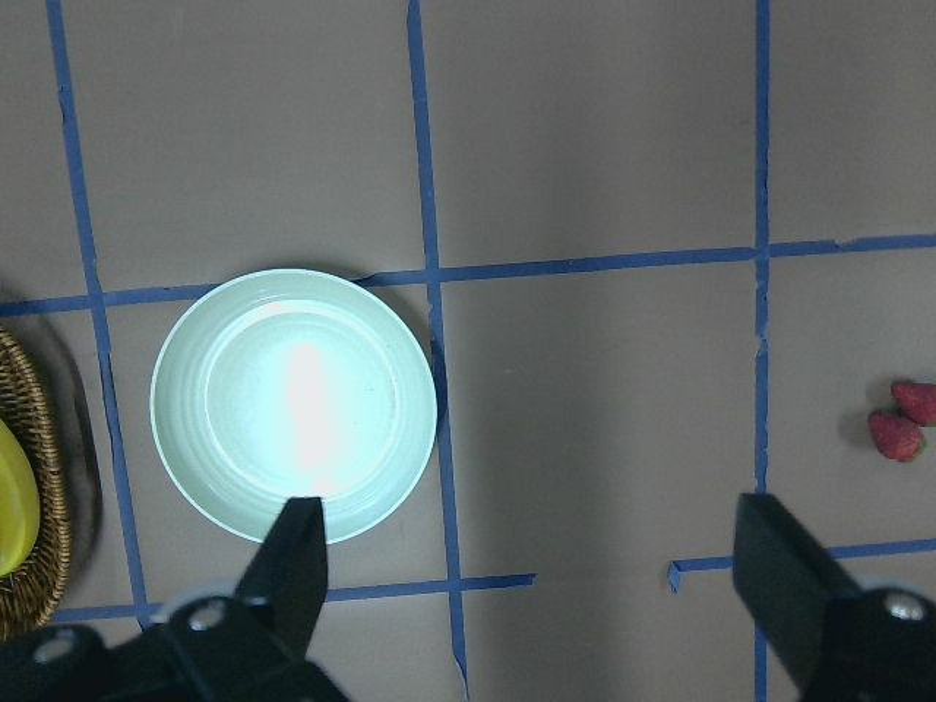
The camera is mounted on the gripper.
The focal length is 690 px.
After a 70 cm push forward along its pointing axis, is the end effector still shy of the plate at (290, 391)? Write 1 for yes and 0 for no.
0
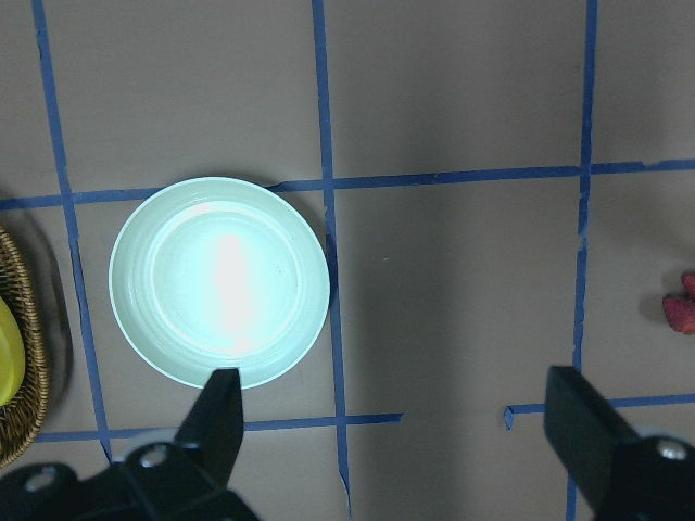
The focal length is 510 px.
After a 50 cm push forward along its pointing axis, is the end effector still shy of the strawberry at (679, 309)? Write 1 for yes and 0 for no.
0
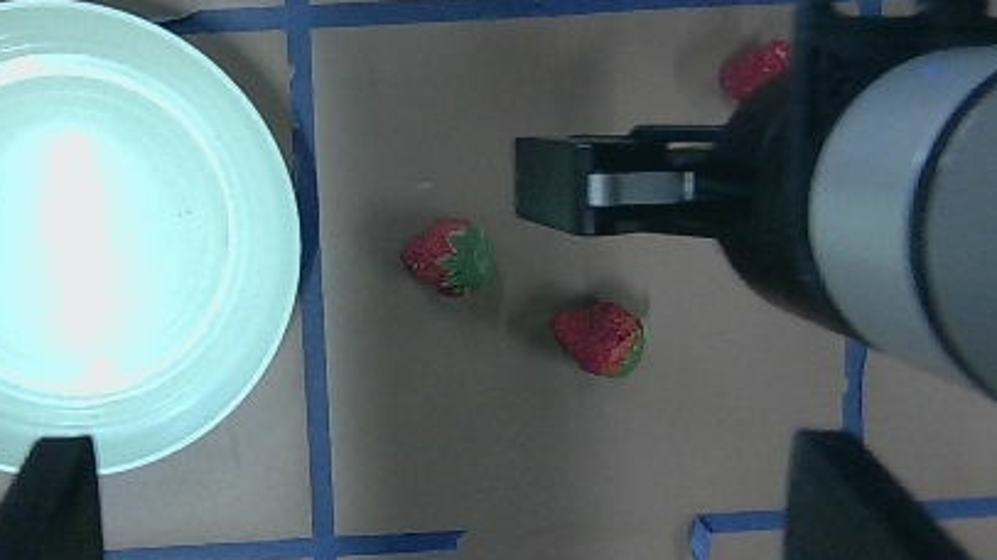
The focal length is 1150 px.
After a 20 cm push forward along its pointing axis, is the end effector still shy of the strawberry at (602, 337)? Write 1 for yes and 0 for no.
1
